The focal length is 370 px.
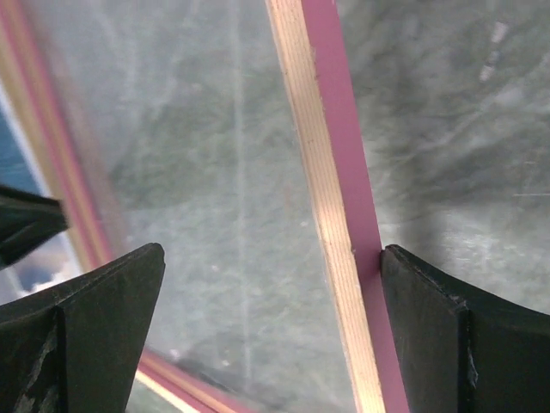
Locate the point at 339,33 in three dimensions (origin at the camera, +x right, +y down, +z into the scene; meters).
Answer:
(0.022, -0.060, 0.130)

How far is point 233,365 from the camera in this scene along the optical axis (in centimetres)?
31.4

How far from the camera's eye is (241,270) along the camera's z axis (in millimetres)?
265

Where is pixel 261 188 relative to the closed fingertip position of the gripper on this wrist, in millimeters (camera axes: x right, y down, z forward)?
(-6, -29, 79)

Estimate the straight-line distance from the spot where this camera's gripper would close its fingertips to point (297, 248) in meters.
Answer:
0.079

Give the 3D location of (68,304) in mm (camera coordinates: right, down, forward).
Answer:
(-47, 22, 86)

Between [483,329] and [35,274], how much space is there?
2.083ft

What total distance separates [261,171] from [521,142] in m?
0.133

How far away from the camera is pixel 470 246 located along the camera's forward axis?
6.44 inches

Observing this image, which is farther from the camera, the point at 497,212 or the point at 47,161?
the point at 47,161

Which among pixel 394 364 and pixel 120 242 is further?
pixel 120 242

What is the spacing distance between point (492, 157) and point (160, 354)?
0.365m

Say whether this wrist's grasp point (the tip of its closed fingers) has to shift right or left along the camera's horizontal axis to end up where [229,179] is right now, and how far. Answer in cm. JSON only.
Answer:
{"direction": "left", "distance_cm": 2.8}

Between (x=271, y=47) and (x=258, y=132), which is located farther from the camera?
(x=258, y=132)

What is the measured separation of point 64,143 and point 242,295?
9.16 inches

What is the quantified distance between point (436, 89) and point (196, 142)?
0.509ft

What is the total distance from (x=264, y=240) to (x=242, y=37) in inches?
4.75

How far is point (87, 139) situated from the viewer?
339mm

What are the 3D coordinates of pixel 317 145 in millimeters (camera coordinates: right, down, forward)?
(15, -21, 129)

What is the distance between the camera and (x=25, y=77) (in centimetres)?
34.3

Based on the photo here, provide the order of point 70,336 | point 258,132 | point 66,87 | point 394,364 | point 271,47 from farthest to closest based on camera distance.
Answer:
point 66,87
point 258,132
point 271,47
point 394,364
point 70,336

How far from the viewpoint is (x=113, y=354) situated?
0.347 ft

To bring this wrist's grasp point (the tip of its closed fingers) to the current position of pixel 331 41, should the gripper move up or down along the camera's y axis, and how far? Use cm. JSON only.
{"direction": "up", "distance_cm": 7.5}

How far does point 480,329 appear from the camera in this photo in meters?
0.069

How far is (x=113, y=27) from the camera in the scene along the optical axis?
0.264 m

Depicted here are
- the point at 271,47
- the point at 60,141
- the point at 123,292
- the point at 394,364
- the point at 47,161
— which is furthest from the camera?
the point at 47,161

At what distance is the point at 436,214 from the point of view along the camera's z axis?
16.8 centimetres
